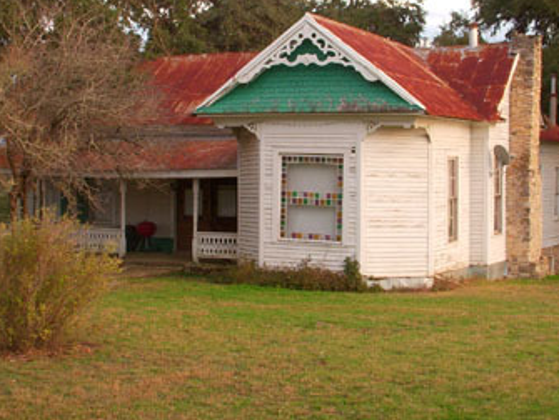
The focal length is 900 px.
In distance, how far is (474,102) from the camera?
2162 cm

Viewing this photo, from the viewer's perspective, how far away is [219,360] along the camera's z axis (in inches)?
418

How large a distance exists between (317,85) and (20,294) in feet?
31.8

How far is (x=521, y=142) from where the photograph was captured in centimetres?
2297

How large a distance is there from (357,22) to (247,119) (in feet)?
82.2

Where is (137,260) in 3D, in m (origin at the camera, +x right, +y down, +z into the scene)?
(-3.65, 1.31, 23.31)

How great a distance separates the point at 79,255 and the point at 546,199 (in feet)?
65.0

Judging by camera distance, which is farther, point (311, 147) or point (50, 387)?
point (311, 147)

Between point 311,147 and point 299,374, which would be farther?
point 311,147

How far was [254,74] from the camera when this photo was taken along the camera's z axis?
1919 centimetres

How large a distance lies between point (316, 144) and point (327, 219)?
62.9 inches

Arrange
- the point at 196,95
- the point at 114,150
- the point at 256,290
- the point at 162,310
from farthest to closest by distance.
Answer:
the point at 196,95
the point at 114,150
the point at 256,290
the point at 162,310

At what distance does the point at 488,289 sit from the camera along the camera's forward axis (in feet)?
64.4

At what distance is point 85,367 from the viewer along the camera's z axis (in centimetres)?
1031

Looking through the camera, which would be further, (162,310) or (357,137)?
(357,137)

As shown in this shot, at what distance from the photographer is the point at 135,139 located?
22093 millimetres

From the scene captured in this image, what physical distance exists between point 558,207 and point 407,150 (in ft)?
37.9

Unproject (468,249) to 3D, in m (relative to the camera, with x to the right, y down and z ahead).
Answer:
(4.52, 0.94, 21.53)

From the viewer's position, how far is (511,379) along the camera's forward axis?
9.42 meters

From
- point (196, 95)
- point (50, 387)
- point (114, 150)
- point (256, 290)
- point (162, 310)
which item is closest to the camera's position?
point (50, 387)

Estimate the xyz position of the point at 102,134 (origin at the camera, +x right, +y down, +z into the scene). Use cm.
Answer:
(-411, -177, 2096)

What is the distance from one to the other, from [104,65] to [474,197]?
9224 millimetres

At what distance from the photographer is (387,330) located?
13030mm
